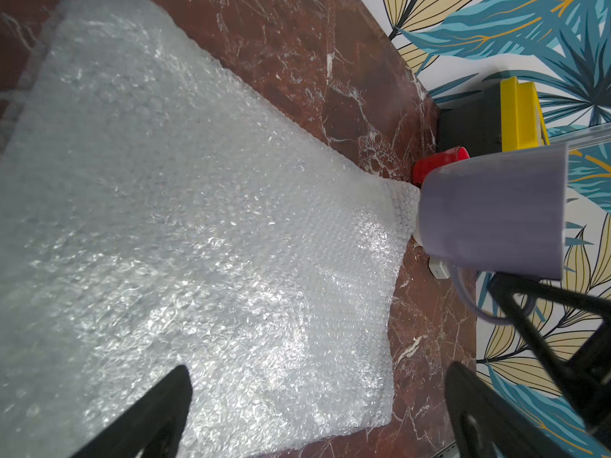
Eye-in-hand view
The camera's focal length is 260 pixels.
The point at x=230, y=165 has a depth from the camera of 23.6 cm.
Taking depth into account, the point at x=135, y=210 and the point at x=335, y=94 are 29.4 cm apart.
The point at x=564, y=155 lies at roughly 14.9 cm from the camera.
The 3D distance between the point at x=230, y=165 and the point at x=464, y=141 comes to 51.9 cm.
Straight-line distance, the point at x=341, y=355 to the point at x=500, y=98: 54.4 cm.
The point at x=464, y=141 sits 53.2 cm from the camera.
